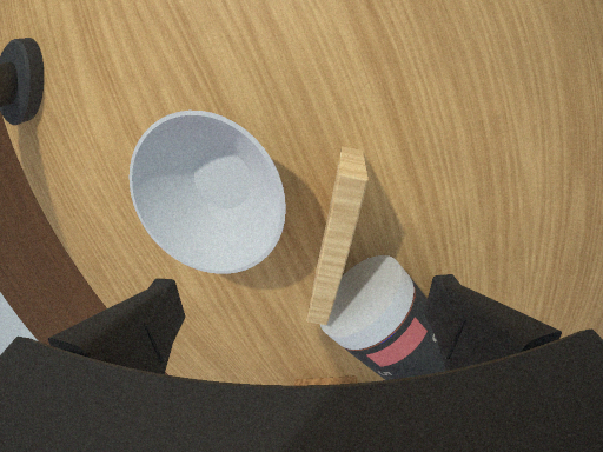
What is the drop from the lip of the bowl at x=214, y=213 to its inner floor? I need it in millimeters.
34 mm
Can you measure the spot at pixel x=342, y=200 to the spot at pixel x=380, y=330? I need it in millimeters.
76 mm
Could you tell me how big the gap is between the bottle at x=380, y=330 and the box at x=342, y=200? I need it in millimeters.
5 mm
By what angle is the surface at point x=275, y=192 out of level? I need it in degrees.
55 degrees
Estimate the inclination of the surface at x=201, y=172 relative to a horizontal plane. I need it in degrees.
0 degrees
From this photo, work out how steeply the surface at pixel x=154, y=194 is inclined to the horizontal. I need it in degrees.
53 degrees
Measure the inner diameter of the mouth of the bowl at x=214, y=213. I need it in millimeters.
96 mm
